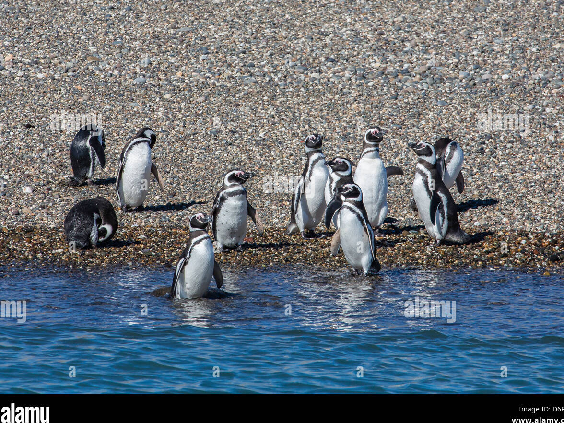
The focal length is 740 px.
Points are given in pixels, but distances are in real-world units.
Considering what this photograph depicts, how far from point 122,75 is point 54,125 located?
2.31 meters

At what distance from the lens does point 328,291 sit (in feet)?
27.8

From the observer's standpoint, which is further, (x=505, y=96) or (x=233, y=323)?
(x=505, y=96)

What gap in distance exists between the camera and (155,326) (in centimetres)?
715

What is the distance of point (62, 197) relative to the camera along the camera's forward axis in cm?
1181

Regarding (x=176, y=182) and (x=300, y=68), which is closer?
(x=176, y=182)

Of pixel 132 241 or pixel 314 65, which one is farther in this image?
pixel 314 65

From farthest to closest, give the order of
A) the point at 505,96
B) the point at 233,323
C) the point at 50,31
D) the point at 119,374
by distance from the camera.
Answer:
the point at 50,31
the point at 505,96
the point at 233,323
the point at 119,374

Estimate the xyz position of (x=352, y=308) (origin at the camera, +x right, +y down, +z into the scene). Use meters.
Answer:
(0.74, 1.02, 7.78)

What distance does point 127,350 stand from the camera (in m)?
6.57

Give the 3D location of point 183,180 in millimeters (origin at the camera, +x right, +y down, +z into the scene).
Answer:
(-1651, -526, 12419)

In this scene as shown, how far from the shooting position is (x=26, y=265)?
9487 millimetres

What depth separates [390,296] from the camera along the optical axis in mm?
8221

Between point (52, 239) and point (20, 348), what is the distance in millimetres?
3873

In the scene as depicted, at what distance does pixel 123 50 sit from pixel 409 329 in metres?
11.7

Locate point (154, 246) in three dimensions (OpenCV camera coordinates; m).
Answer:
(-1.75, 0.48, 10.16)

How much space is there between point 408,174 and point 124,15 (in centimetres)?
919

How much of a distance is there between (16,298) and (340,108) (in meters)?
8.10

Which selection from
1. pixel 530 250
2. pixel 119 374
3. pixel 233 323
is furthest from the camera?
pixel 530 250

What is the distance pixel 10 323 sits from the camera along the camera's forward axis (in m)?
7.32

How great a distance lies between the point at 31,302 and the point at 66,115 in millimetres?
7251

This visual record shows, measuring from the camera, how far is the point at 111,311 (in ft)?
25.0

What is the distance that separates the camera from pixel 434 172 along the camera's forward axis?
1045cm
